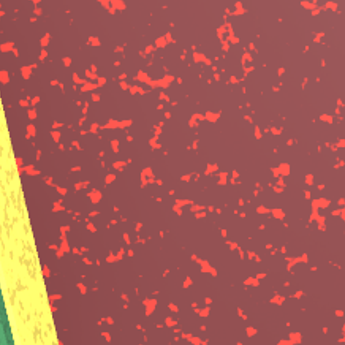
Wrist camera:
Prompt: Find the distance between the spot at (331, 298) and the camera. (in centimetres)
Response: 18.6

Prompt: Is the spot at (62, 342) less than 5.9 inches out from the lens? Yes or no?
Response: No.

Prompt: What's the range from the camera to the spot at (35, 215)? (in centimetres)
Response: 19.2

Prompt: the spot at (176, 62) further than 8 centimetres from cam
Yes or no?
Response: Yes.

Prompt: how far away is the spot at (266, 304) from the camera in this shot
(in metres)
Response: 0.189

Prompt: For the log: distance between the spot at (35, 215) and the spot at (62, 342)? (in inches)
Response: 1.3

